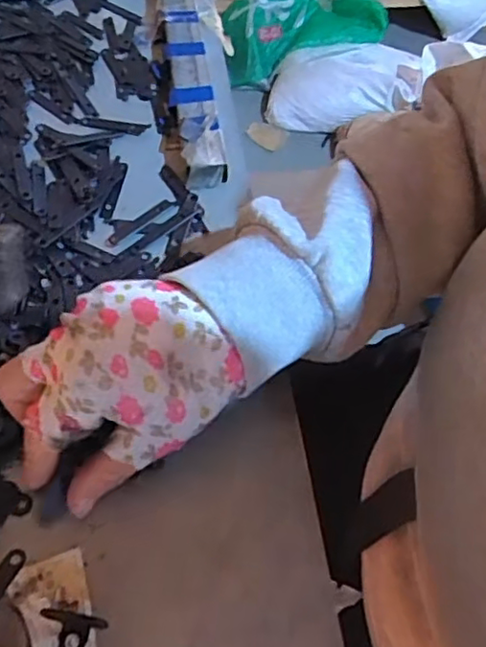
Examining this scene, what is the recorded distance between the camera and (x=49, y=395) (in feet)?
0.928

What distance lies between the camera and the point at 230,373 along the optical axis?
11.55 inches

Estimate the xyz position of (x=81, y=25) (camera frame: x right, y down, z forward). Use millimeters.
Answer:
(-141, -259, 510)

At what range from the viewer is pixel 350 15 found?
5.440 feet

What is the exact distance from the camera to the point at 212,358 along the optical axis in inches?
11.31

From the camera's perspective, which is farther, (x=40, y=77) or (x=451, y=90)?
(x=40, y=77)

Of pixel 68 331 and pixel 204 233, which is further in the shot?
pixel 204 233

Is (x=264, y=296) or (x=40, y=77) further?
(x=40, y=77)

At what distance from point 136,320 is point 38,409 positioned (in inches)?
2.21

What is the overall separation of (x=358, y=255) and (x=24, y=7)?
413 millimetres

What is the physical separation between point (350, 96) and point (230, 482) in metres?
1.340

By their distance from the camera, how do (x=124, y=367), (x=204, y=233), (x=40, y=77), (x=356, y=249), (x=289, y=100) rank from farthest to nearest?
(x=289, y=100) → (x=40, y=77) → (x=204, y=233) → (x=356, y=249) → (x=124, y=367)

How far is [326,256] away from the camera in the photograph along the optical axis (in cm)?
29.9

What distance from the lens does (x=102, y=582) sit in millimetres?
313

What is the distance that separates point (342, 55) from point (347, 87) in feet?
0.638

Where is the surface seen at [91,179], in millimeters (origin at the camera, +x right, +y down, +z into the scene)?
(-103, -99, 416)

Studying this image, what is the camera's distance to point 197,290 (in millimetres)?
298

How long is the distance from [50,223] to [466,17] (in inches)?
72.62

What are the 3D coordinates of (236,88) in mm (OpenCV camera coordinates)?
(-20, -651, 1641)

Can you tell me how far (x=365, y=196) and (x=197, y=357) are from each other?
120 mm

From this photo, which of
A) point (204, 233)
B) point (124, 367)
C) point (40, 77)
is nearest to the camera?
point (124, 367)

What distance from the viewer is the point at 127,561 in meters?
0.317

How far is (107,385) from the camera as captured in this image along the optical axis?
0.891 feet
